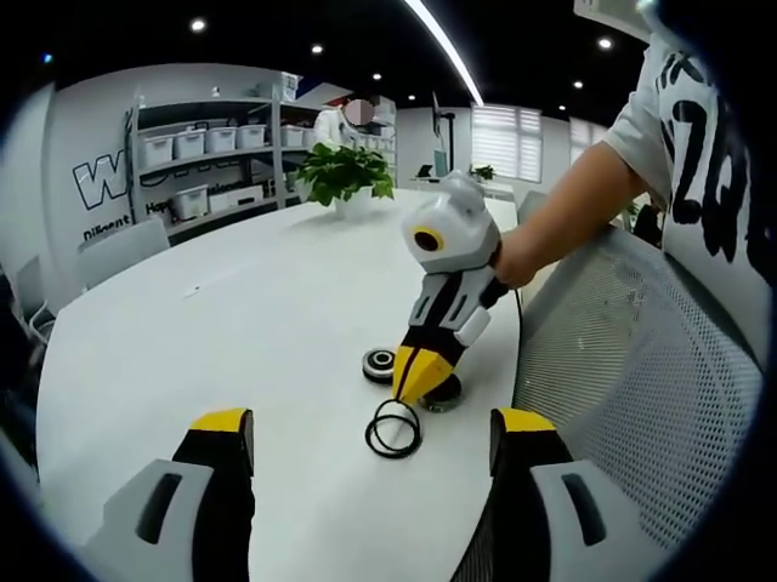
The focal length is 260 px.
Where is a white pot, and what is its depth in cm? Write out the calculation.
Position in the image: (355, 209)
Opposite edges: (337, 213), (371, 200)
Apparent size = sqrt((371 - 337)^2 + (213 - 200)^2) = 36 px
Physical size: about 13.9 cm
Depth = focal length * physical size / apparent size = 260 * 13.9 / 36 = 100.4 cm
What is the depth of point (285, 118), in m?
2.390
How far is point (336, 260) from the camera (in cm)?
56.7
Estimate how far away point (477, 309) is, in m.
0.193
